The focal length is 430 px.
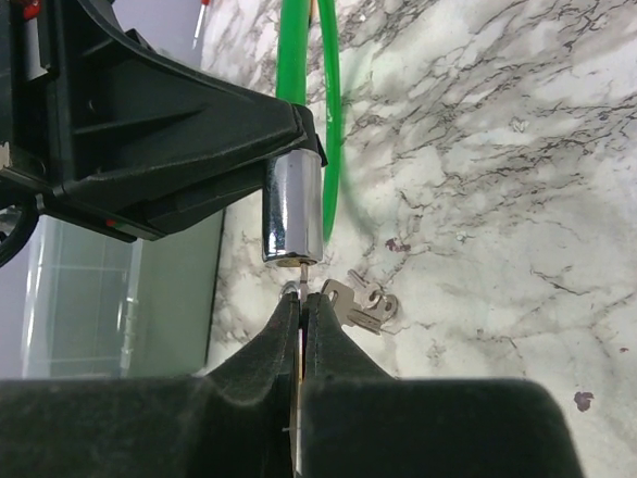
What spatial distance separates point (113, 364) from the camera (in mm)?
522

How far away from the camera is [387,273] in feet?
1.00

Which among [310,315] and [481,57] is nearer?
[310,315]

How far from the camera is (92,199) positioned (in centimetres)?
15.2

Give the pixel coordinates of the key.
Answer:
(302, 280)

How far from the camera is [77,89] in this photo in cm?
16.1

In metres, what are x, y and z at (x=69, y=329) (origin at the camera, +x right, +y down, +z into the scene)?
(-0.289, 0.106, 0.494)

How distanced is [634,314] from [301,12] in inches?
7.34

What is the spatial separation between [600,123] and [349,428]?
21.8 centimetres

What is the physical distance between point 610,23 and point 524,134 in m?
0.06

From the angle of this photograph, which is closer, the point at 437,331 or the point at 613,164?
the point at 613,164

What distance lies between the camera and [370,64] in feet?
1.13

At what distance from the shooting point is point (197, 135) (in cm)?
15.5

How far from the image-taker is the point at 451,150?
265 mm

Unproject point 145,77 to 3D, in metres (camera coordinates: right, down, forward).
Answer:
(-0.067, -0.063, 0.167)

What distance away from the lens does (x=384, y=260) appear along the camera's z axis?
30.9 centimetres

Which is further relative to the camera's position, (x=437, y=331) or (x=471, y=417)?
(x=437, y=331)

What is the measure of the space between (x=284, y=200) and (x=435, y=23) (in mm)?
213
